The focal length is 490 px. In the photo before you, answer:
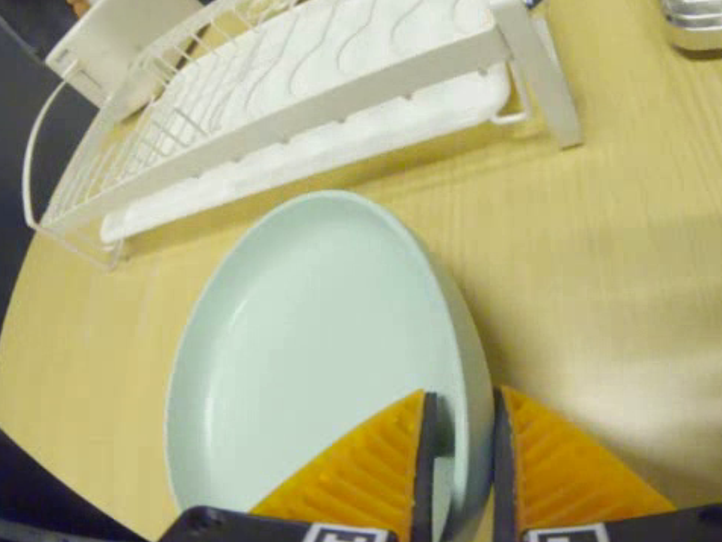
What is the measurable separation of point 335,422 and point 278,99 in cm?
29.1

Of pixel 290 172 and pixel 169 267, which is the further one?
pixel 169 267

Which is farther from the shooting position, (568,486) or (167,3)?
(167,3)

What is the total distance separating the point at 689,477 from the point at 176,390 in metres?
0.235

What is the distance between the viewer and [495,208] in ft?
0.727

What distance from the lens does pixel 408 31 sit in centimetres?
31.9

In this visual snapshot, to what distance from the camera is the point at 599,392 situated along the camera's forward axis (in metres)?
0.158

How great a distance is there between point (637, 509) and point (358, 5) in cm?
45.5

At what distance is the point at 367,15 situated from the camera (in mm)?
363

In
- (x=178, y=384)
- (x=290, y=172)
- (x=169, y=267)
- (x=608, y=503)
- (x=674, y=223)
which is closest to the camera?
(x=608, y=503)

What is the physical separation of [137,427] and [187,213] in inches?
7.10

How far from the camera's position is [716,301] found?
14.6 cm

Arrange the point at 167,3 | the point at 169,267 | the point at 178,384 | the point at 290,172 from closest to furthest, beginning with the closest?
1. the point at 178,384
2. the point at 290,172
3. the point at 169,267
4. the point at 167,3

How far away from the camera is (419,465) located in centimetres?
10.9

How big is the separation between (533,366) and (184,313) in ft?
0.772

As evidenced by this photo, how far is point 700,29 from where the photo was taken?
166 millimetres

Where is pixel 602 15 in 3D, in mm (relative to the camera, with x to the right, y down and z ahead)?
(145, -182, 237)

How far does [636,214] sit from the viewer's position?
18.0 centimetres

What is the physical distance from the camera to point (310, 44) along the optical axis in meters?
0.389

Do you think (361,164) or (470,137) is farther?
(361,164)

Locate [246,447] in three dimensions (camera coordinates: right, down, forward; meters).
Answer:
(-0.060, 0.100, 0.223)

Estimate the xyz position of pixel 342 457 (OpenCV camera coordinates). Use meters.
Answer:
(-0.007, 0.053, 0.113)

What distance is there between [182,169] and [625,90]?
0.800ft
